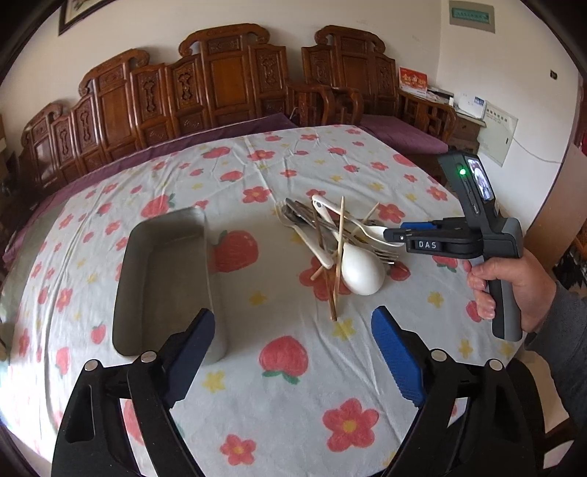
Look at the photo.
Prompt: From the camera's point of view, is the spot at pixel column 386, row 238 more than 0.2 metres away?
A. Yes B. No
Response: A

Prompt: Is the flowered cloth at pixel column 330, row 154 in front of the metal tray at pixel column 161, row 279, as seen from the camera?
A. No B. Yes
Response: A

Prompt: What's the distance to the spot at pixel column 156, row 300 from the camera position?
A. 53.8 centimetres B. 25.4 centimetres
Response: B

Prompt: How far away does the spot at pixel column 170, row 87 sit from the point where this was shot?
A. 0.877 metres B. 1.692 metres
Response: A

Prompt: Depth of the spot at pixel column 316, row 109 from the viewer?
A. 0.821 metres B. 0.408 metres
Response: A

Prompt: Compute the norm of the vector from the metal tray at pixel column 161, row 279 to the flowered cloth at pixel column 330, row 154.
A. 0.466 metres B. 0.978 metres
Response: A

